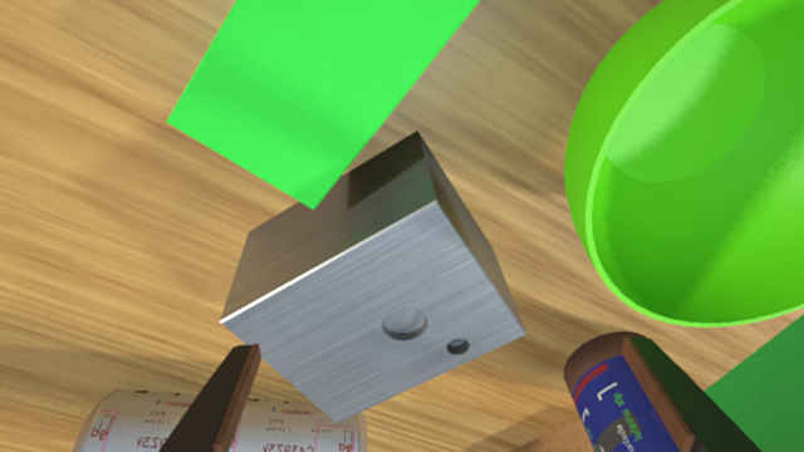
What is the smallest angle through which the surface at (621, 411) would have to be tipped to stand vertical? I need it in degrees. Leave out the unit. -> 0
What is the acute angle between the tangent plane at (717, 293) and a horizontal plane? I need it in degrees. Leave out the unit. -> 84
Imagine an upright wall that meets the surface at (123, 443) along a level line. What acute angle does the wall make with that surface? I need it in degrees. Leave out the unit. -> 17
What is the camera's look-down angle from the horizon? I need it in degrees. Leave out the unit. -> 57
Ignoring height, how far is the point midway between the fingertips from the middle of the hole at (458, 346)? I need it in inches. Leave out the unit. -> 1
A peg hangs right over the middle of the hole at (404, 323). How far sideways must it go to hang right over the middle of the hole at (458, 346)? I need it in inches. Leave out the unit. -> 1
